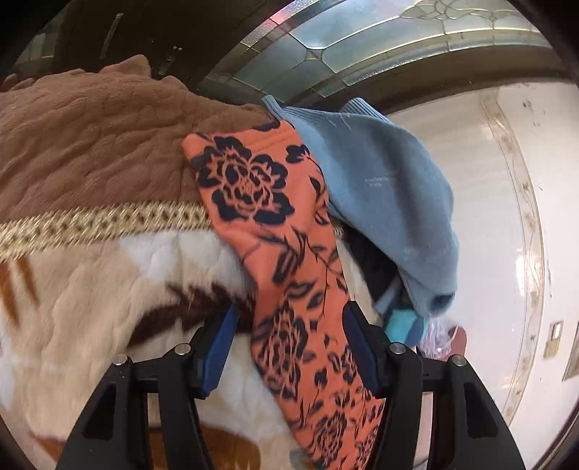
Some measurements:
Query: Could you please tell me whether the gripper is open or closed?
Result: The gripper is open, with a clear gap between its black fingers.
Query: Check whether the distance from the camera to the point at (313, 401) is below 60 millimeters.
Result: no
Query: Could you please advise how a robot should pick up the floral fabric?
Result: Pinch a fold gently and lift slowly
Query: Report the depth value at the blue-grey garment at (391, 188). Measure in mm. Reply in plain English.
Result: Maybe 213 millimeters.
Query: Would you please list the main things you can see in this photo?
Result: Floral fabric, blue-grey cloth, patterned bedding, leaded glass, wall, black gripper
